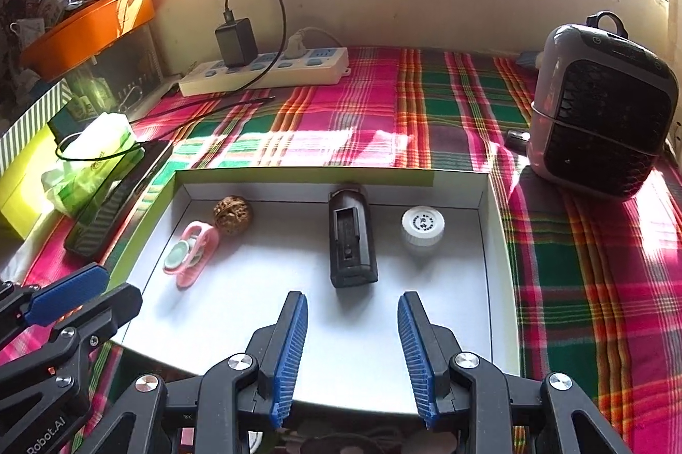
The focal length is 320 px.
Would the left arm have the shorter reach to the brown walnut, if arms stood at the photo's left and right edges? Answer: yes
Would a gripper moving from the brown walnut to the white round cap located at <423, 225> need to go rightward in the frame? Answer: yes
